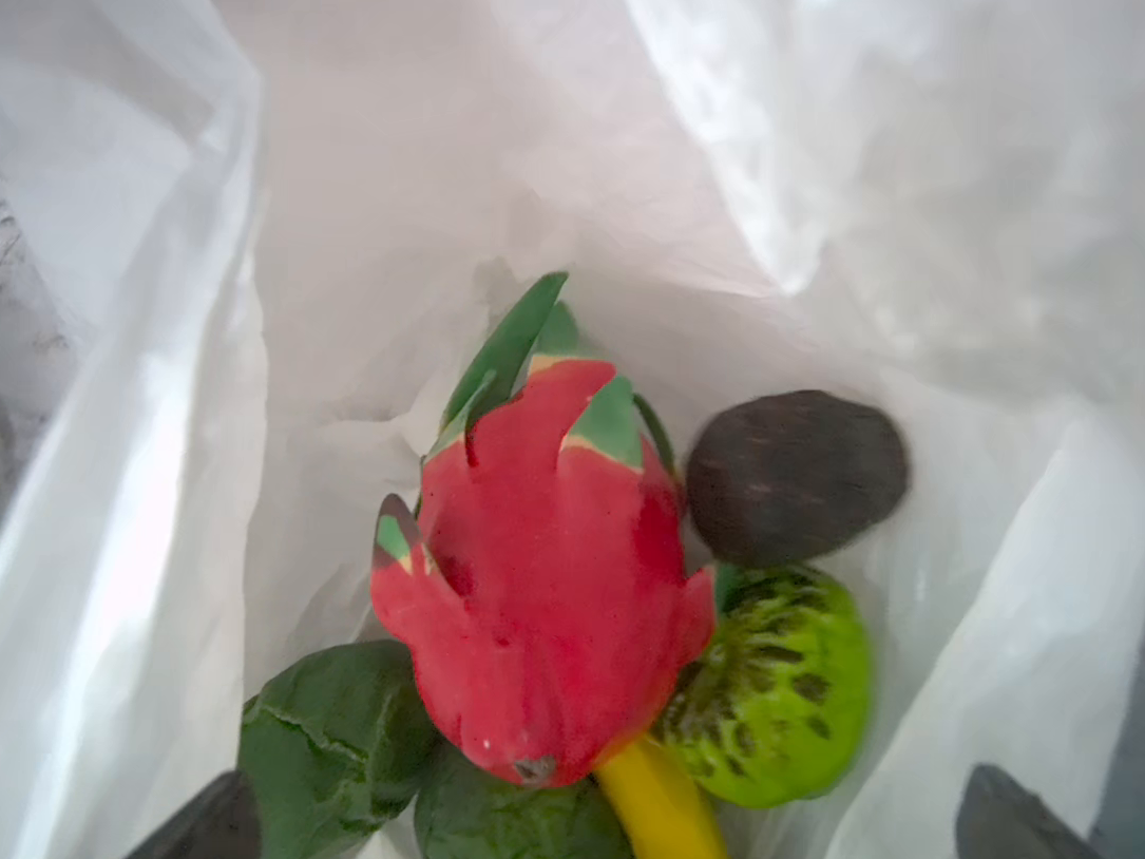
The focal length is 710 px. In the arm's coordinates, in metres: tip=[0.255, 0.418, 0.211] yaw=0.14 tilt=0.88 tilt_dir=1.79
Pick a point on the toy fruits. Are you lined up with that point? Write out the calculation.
Toy fruits: at (545, 585)
Where the gripper would land, going straight down: (643, 761)
Error right in the image ≈ -0.022 m
Error up in the image ≈ 0.040 m
Image right, in the arm's axes = (cos(yaw), sin(yaw)) = (cos(0.14), sin(0.14)) = (0.990, 0.140)
Image up, in the arm's axes = (-sin(yaw), cos(yaw)) = (-0.140, 0.990)
Move = error right × image right + error up × image up = -0.022 × (0.990, 0.140) + 0.040 × (-0.140, 0.990) = (-0.027, 0.037) m
Target = tip + move = (0.255, 0.418) + (-0.027, 0.037) = (0.228, 0.455) m
Length of the move = √((-0.027)² + 0.037²) = 0.046 m
Lined up (within 0.02 m)? 0.046 ≥ 0.02, so no
